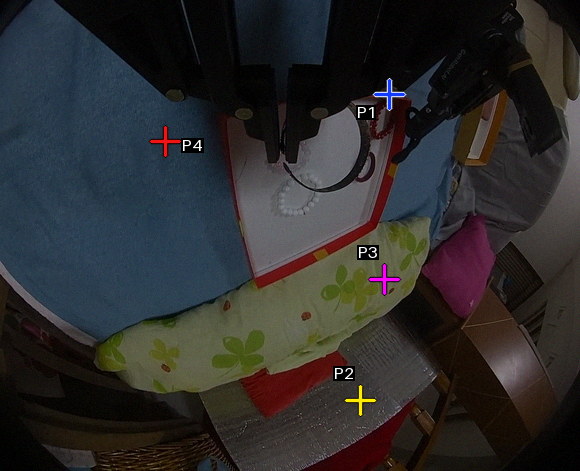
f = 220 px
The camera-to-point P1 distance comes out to 7 centimeters.
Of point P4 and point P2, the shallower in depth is point P4.
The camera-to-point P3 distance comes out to 46 centimeters.
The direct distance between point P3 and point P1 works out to 47 centimeters.
